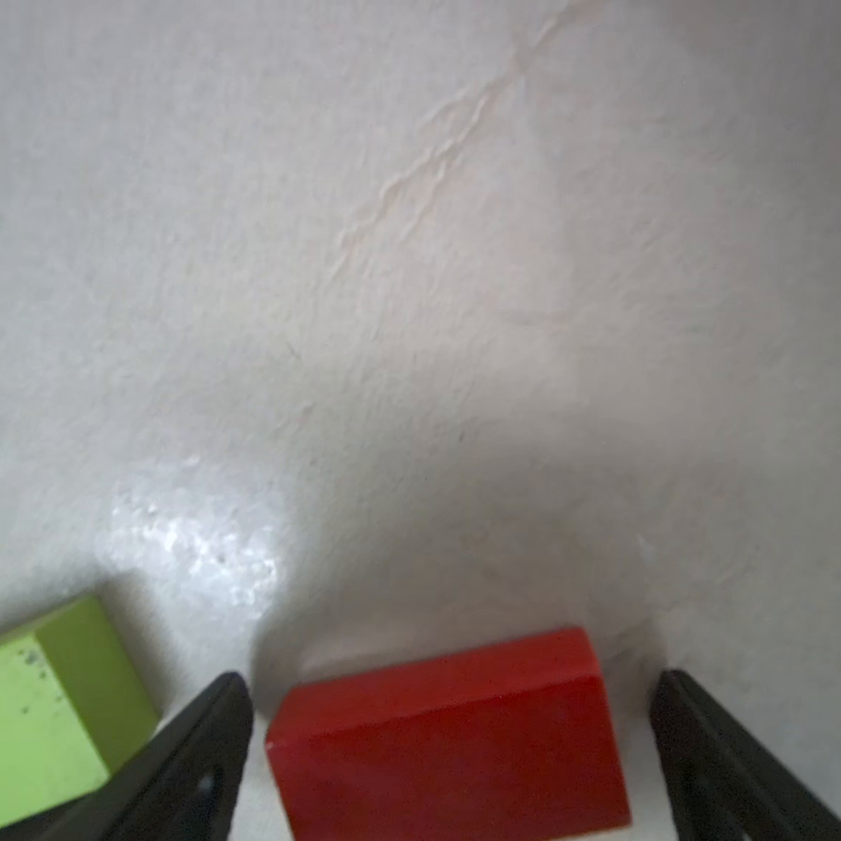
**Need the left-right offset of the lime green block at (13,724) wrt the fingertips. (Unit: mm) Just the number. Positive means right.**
-80

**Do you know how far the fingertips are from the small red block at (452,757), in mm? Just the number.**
10

